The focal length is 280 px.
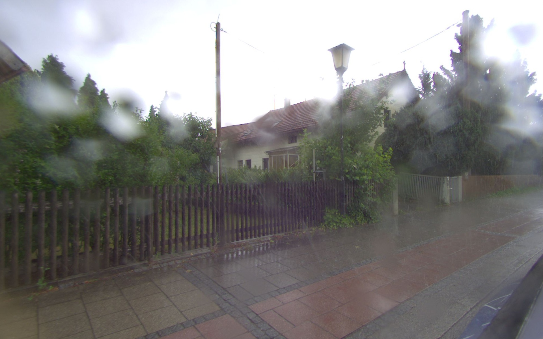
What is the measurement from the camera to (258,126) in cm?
2458

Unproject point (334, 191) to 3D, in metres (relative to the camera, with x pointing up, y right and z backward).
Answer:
(-0.59, 1.59, -6.64)

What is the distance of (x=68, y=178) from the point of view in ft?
11.6

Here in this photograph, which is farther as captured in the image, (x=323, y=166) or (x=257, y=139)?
(x=257, y=139)

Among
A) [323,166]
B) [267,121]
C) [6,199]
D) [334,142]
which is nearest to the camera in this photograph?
[6,199]

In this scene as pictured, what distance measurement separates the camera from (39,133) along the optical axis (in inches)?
133

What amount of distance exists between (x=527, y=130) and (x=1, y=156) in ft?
74.1

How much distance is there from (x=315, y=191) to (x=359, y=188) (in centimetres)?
145

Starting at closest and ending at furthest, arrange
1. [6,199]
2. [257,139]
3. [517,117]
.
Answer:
1. [6,199]
2. [517,117]
3. [257,139]

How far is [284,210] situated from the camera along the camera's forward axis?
24.4ft

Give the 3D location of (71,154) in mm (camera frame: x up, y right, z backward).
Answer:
(142, -2463, -3527)

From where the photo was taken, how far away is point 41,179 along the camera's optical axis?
3.28 m

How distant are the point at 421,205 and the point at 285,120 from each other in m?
13.2

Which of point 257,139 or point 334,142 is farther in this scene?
point 257,139

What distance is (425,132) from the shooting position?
38.6 ft

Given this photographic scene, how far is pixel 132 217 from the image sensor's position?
23.1ft

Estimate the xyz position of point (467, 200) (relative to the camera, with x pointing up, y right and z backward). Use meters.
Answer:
(-1.36, 8.10, -11.41)

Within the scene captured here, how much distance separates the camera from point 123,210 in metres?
4.07

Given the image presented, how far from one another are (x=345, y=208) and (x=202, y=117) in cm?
782

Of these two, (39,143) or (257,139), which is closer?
(39,143)

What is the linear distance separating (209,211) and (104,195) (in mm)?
4634

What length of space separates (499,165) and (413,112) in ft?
43.4

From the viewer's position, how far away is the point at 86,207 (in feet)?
11.9
